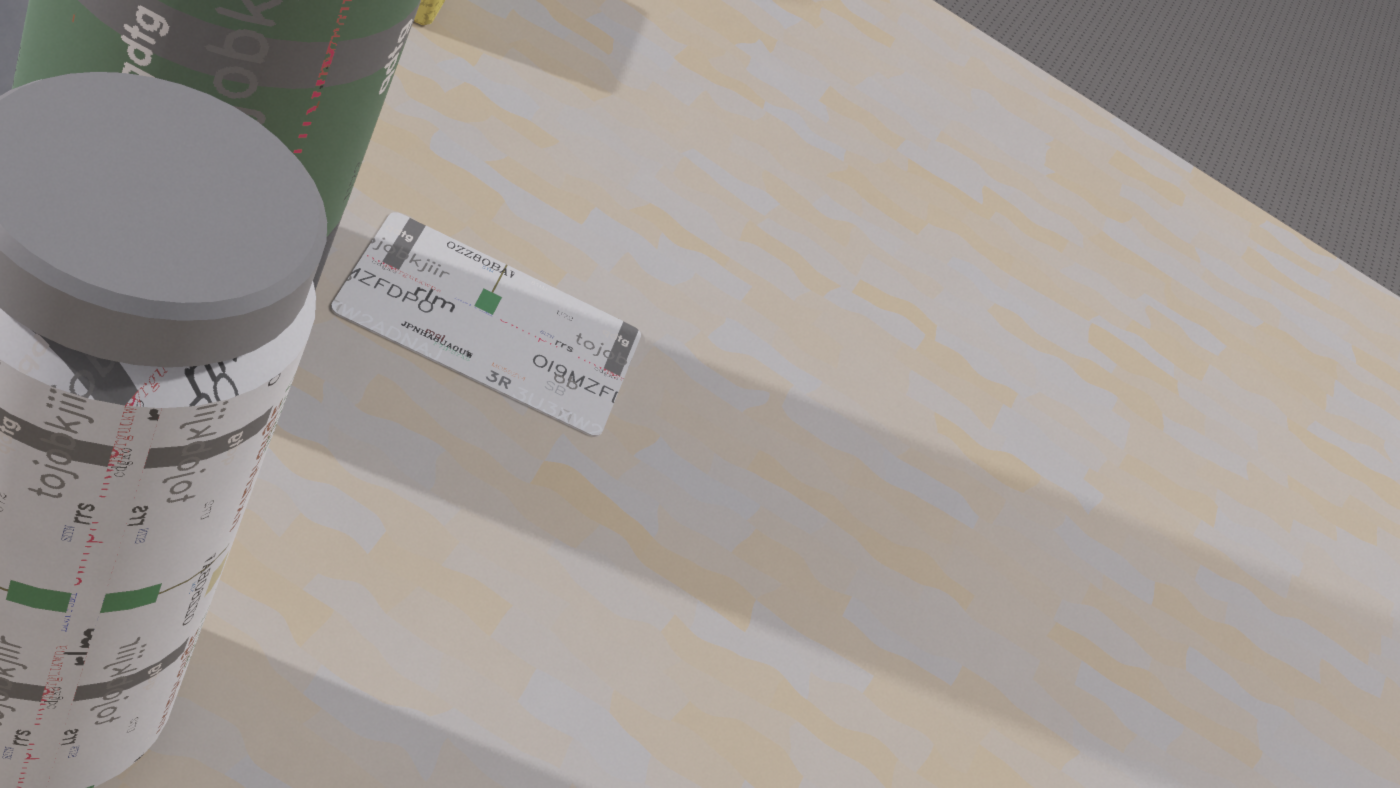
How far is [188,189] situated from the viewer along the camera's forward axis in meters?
0.306

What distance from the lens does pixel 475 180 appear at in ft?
1.920

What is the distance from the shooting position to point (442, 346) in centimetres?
52.4

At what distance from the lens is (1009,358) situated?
2.093 feet

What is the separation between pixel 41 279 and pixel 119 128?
39mm

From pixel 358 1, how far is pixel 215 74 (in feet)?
0.119

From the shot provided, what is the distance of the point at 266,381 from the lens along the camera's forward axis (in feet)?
1.018

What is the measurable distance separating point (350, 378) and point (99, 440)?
203 millimetres

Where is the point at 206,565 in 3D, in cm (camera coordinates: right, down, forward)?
(-9.4, 3.3, 34.5)

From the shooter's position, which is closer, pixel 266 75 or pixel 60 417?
pixel 60 417

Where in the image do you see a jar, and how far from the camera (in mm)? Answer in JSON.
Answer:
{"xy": [131, 395], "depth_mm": 295}

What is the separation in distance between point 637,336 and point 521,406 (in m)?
0.056

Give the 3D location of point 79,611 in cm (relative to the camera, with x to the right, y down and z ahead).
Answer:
(-11.4, 4.0, 33.1)

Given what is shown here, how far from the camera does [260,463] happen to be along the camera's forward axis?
0.340 meters

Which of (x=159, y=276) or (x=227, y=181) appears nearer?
(x=159, y=276)

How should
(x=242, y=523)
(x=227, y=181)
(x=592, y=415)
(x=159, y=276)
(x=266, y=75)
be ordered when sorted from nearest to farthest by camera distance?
(x=159, y=276), (x=227, y=181), (x=266, y=75), (x=242, y=523), (x=592, y=415)

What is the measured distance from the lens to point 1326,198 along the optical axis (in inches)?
98.31

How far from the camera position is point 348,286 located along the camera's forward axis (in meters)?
0.526
